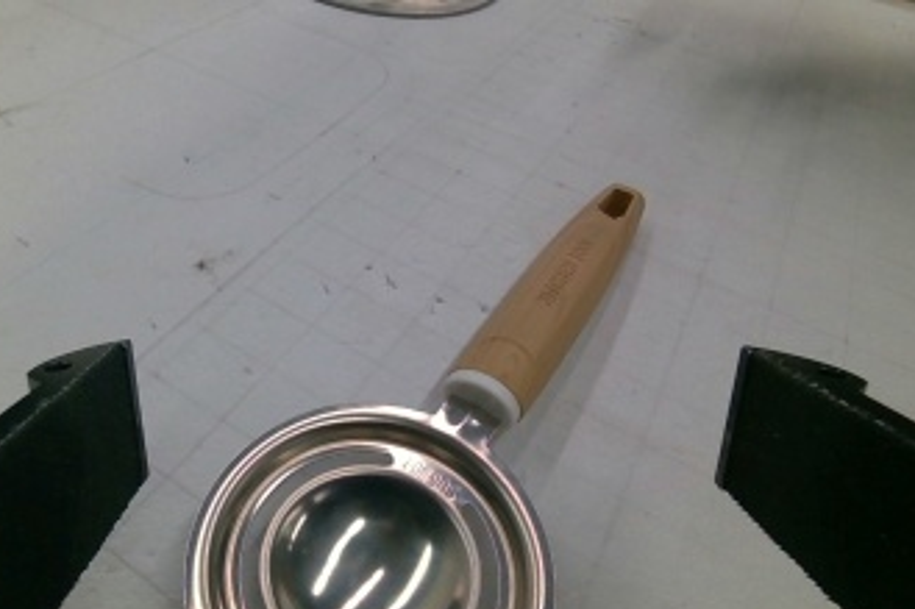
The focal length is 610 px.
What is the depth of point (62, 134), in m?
0.226
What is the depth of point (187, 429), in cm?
15.1
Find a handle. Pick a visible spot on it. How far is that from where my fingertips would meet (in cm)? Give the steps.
Where the fingertips would meet: at (421, 373), depth ≈ 11.4 cm
Handle: at (507, 362), depth ≈ 14.9 cm
Forward = object depth - fingertip depth = 14.9 - 11.4 = 3.5 cm
Right of the fingertips ≈ 2.4 cm
Down from the fingertips ≈ 0.0 cm
Straight-line distance = √(forward² + right² + down²) = √(3.5² + 2.4² + 0.0²) = 4.2 cm
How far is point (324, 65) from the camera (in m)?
0.282
